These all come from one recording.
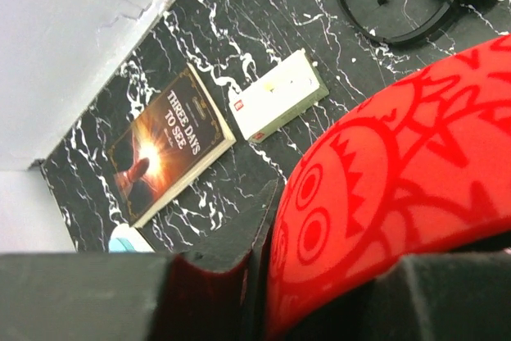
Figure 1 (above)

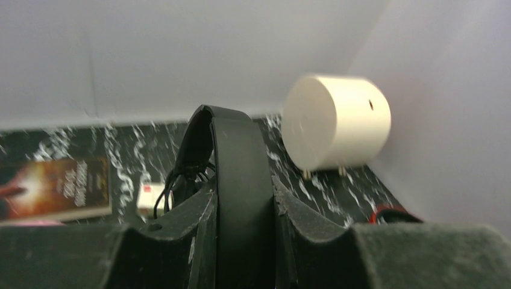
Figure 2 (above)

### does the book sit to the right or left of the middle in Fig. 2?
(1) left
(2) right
1

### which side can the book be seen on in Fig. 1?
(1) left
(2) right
1

